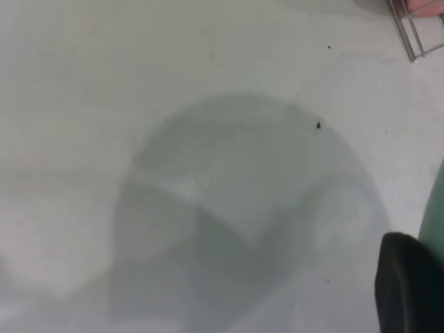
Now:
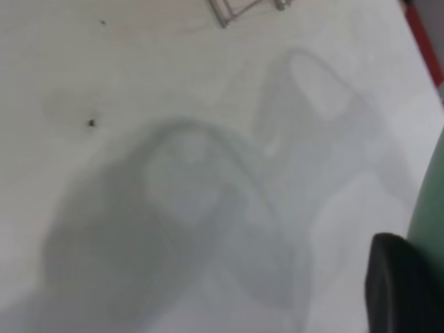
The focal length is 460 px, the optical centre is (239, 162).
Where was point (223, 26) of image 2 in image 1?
[411, 61]
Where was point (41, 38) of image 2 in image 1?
[289, 54]
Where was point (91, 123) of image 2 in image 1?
[318, 126]
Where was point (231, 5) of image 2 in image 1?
[422, 44]
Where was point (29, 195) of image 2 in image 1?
[275, 172]
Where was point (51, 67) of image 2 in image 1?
[294, 77]
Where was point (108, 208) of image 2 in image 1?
[321, 195]
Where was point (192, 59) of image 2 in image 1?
[387, 86]
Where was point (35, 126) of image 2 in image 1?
[281, 121]
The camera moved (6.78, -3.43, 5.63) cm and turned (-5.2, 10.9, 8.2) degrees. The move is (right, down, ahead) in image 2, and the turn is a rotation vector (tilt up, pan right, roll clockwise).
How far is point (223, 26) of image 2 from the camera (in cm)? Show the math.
Match in image 1: (411, 61)
Lens distortion: small
Corrected for the turn = (411, 61) rotated by (5.2, -10.9, -8.2) degrees = (302, 5)
Parallax in x = 302 − 223 = 79 px
Pixels from centre = 302 − 239 = 63 px
Depth = (focal length × move right − pixels from centre × move ahead) ÷ parallax = (460 × 6.78 − 63 × 5.63) ÷ 79 = (3118.8 − 354.69) ÷ 79 = 2764.11 ÷ 79 = 35.0 cm
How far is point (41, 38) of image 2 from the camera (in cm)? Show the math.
Match in image 1: (289, 54)
Lens distortion: small
Corrected for the turn = (289, 54) rotated by (5.2, -10.9, -8.2) degrees = (182, 9)
Parallax in x = 182 − 41 = 141 px
Pixels from centre = 182 − 239 = -57 px
Depth = (focal length × move right − pixels from centre × move ahead) ÷ parallax = (460 × 6.78 − (-57) × 5.63) ÷ 141 = (3118.8 − (-320.91)) ÷ 141 = 3439.71 ÷ 141 = 24.4 cm
